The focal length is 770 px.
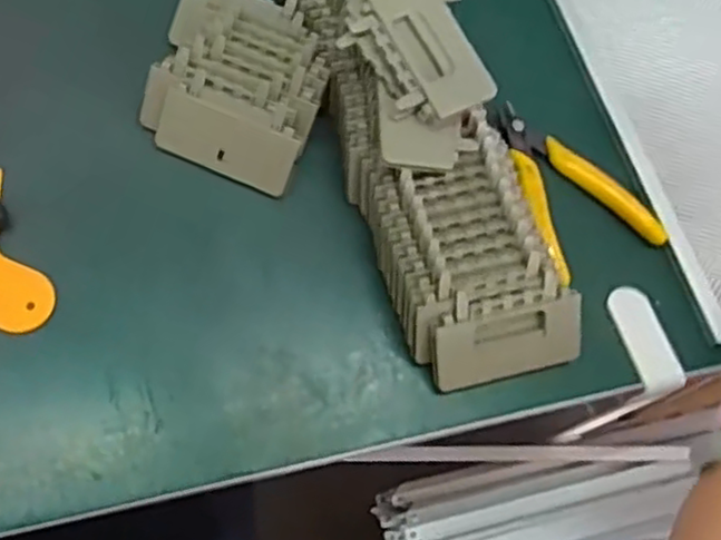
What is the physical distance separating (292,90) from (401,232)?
10.8 cm

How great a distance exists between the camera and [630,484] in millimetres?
572

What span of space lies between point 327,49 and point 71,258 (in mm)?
200

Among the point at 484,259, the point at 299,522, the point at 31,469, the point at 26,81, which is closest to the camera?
the point at 31,469

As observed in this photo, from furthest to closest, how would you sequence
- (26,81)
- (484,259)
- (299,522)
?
(299,522), (26,81), (484,259)

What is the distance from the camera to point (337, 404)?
0.434 metres

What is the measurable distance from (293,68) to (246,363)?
0.579 feet

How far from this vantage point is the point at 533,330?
1.469 ft

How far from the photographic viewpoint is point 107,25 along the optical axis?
0.514m

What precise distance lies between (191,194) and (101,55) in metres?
0.127

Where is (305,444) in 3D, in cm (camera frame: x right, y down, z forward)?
(-3.1, 9.5, 42.0)

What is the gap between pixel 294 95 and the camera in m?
0.455

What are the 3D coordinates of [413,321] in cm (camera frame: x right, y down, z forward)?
(2.7, 2.8, 43.1)

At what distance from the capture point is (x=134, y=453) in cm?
40.0

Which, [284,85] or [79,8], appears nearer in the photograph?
[284,85]

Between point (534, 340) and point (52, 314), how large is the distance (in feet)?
0.888

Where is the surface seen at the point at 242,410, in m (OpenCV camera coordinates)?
(-0.066, 0.078, 0.424)

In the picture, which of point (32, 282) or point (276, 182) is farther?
point (276, 182)

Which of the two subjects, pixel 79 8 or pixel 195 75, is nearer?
pixel 195 75

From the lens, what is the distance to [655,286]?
1.622 feet

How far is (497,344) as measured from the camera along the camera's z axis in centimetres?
44.5

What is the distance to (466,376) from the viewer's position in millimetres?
444

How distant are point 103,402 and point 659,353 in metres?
0.316
